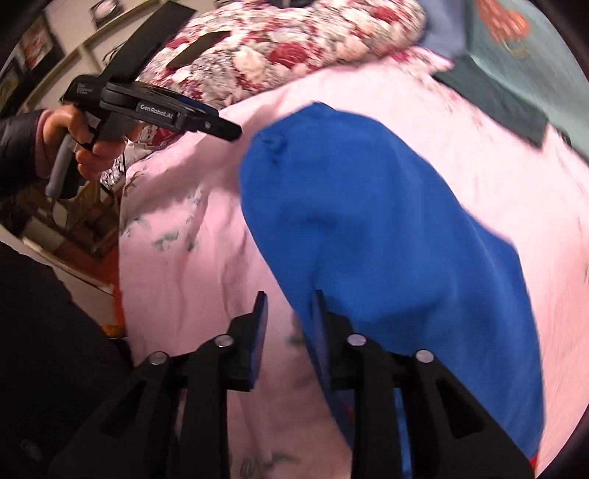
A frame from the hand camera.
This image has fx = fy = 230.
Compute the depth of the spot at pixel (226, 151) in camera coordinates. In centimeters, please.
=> 27.0
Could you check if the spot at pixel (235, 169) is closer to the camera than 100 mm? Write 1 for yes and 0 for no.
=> 0
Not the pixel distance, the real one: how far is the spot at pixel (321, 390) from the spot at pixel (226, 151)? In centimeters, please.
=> 28.1
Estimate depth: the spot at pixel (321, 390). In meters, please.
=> 0.134
